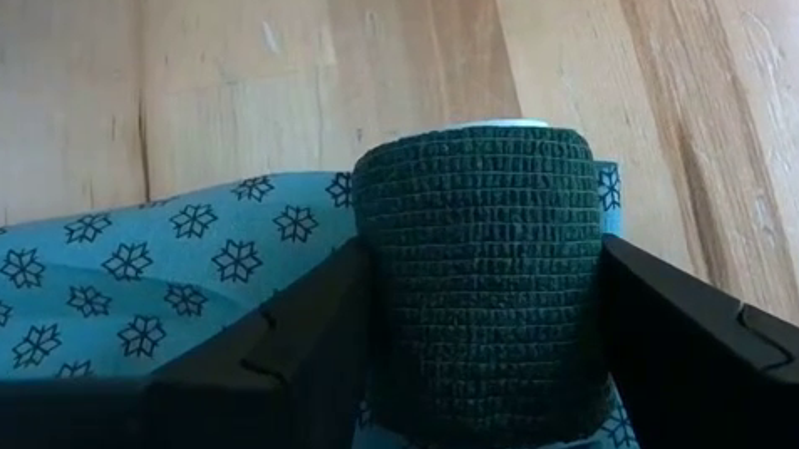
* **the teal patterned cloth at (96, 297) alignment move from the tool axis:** 85 mm to the left and 10 mm down
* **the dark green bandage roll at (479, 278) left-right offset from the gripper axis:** 4 mm to the left
